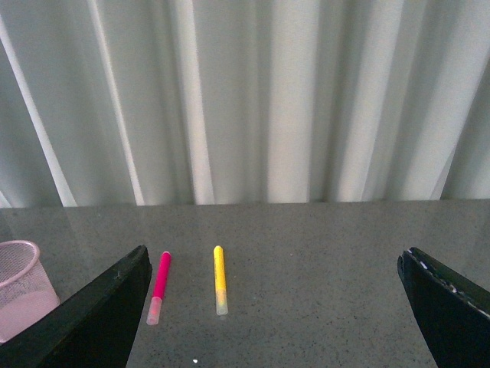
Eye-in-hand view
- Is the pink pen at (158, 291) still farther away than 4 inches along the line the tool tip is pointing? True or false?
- true
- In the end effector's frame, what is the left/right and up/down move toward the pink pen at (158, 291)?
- Shift 135 millimetres left and 283 millimetres down.
